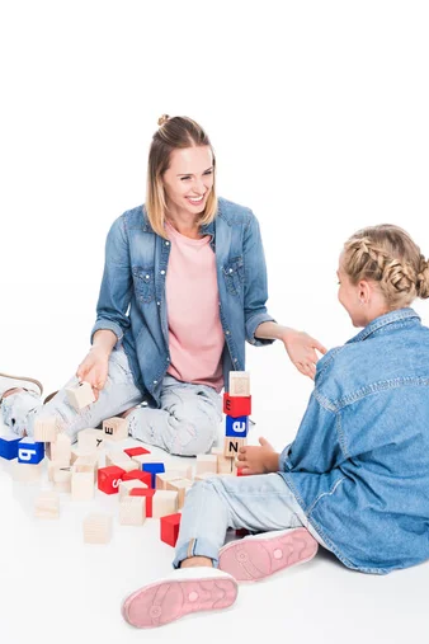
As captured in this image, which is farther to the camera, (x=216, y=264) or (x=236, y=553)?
(x=216, y=264)

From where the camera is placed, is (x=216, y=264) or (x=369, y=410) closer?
(x=369, y=410)

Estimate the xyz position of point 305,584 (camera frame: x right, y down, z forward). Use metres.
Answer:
(0.21, 0.60, 2.07)

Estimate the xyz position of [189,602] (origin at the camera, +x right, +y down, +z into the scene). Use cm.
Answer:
(-5, 58, 189)

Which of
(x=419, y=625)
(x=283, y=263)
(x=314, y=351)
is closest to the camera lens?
(x=419, y=625)

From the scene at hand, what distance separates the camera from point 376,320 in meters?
2.12

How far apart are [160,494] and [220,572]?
574 millimetres

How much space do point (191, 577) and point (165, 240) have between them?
4.70 ft

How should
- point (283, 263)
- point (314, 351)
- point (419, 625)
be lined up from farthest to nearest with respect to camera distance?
point (283, 263) > point (314, 351) > point (419, 625)

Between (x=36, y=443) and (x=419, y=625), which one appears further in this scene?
(x=36, y=443)

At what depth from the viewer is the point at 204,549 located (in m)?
2.02

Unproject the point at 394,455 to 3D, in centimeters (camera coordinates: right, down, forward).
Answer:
(40, 30, 205)

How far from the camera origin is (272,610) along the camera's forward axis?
6.44 ft

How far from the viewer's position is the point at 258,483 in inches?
86.5

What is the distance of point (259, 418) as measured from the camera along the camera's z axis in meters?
3.32

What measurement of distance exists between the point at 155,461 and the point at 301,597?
2.69ft

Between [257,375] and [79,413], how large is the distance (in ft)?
3.42

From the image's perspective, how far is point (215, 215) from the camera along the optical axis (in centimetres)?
307

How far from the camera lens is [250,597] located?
201 cm

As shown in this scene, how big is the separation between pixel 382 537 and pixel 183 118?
1510 mm

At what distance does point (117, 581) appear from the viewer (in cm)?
210

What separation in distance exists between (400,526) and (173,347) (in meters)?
1.27

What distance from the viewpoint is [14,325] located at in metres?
4.48
